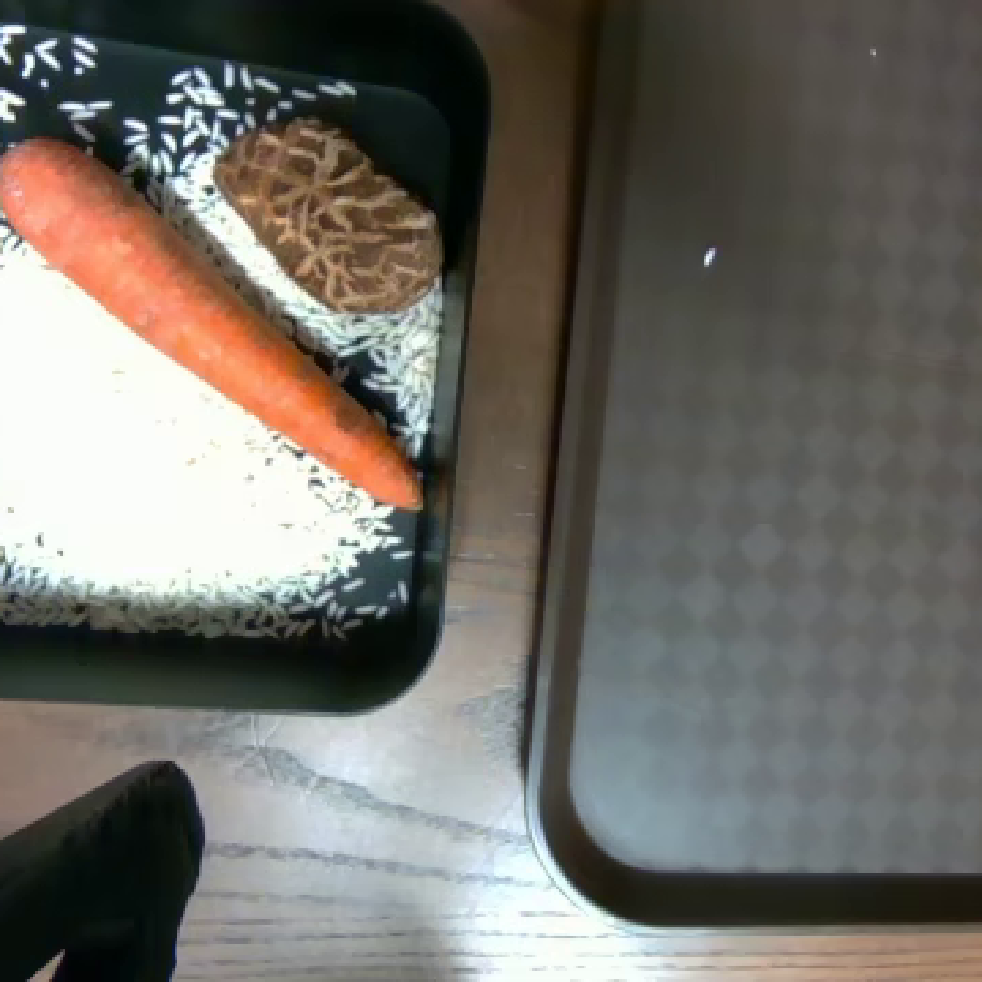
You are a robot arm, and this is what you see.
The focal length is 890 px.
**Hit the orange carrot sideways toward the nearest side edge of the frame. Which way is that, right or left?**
Left.

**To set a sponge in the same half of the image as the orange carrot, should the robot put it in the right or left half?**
Left.

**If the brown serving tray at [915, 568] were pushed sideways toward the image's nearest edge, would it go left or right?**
Right.

